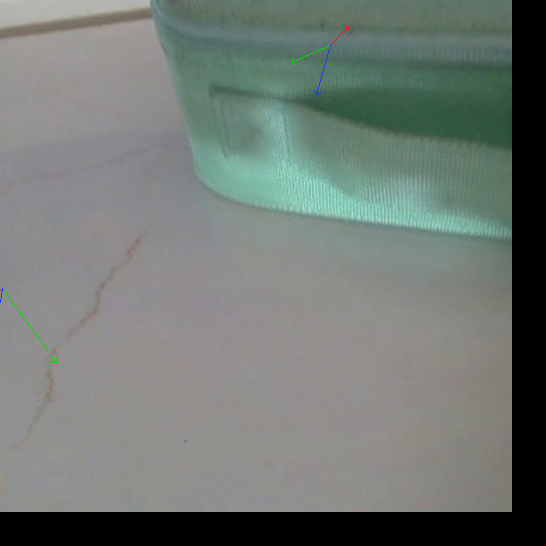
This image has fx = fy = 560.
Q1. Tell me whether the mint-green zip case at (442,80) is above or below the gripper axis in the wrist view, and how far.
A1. up by 0.045 m

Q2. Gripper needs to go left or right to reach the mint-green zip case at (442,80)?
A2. right

